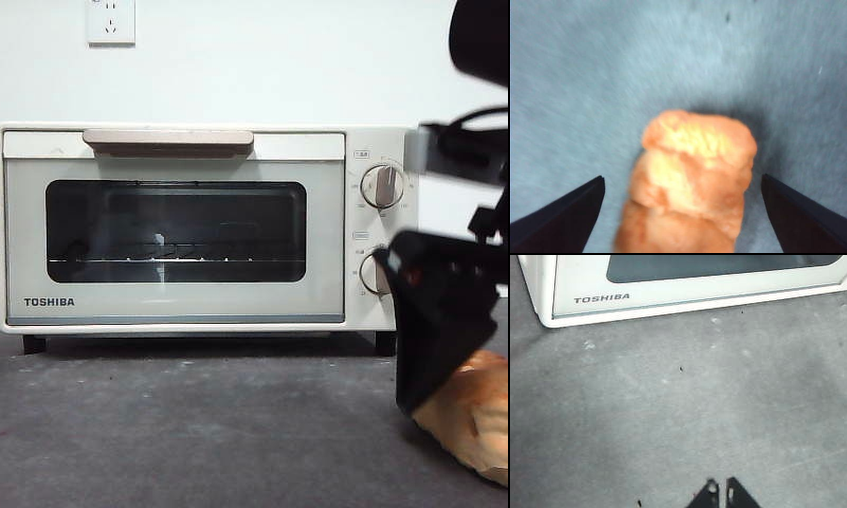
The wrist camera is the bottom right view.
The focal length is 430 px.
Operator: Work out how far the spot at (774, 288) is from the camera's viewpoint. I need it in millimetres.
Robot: 413 millimetres
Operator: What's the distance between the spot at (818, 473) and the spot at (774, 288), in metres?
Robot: 0.182 metres
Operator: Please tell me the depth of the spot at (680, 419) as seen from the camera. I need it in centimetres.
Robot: 35.8 centimetres
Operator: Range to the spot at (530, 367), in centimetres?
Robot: 34.2 centimetres
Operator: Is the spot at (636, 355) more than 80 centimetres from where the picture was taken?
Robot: nope
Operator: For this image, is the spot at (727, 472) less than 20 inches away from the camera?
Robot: yep
